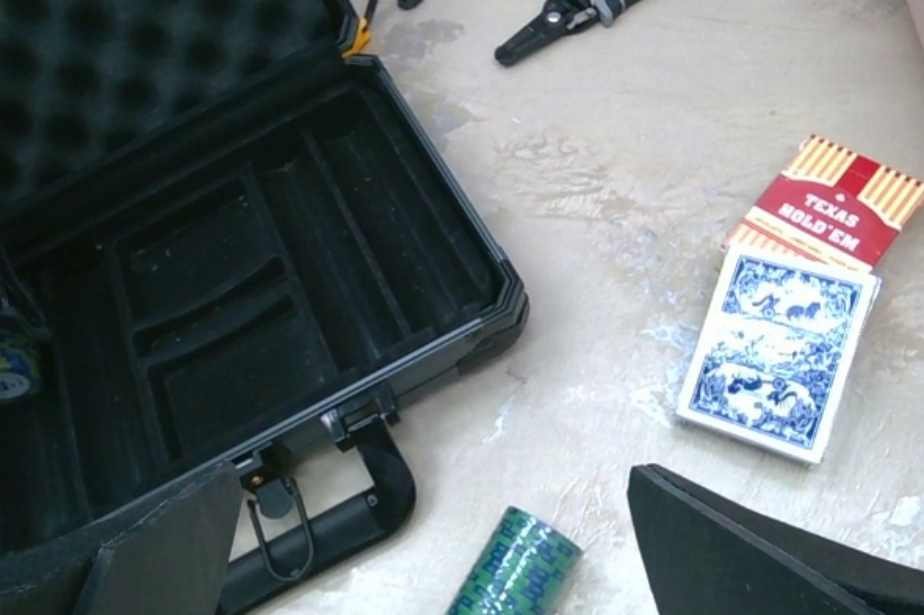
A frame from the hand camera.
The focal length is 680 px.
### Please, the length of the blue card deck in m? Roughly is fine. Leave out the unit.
0.09

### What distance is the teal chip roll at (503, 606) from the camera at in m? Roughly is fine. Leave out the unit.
0.29

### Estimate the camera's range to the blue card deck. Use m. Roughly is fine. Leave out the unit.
0.31

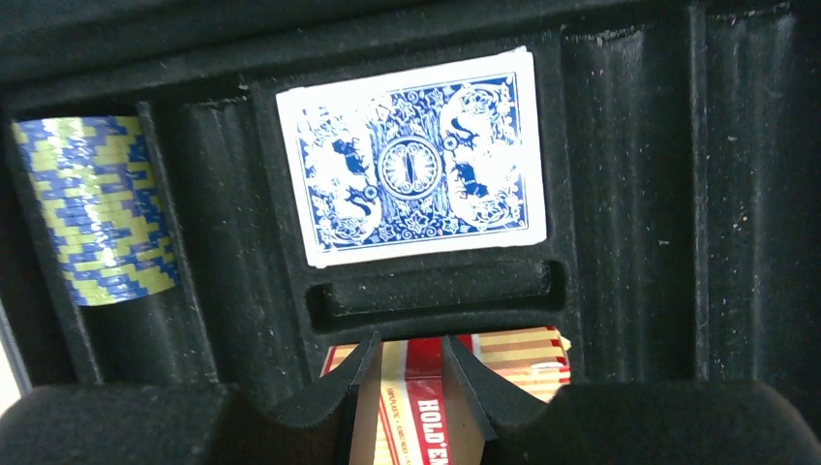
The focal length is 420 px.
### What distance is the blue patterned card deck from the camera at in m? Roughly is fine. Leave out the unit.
0.15

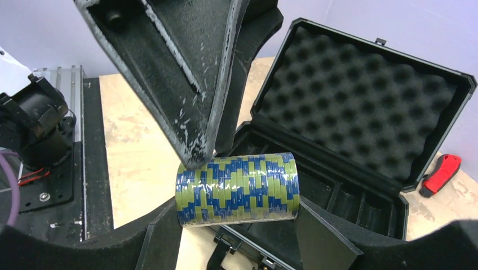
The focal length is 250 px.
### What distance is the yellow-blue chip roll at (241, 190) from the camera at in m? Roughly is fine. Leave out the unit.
0.13

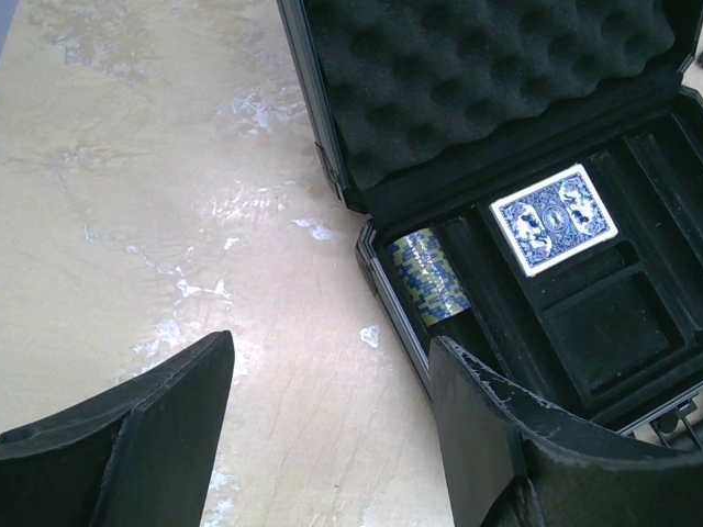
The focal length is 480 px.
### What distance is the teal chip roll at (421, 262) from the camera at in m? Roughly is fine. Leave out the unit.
0.34

